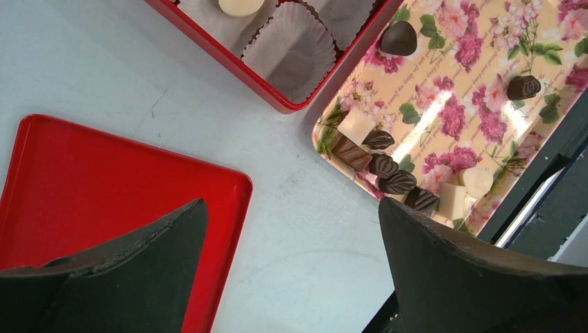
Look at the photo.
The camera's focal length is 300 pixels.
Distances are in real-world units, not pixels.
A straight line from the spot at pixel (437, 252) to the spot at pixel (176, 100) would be 10 inches long.
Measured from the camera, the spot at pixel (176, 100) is 11 inches away.
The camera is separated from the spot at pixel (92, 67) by 10 inches.
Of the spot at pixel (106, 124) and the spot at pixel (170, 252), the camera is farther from the spot at pixel (106, 124).
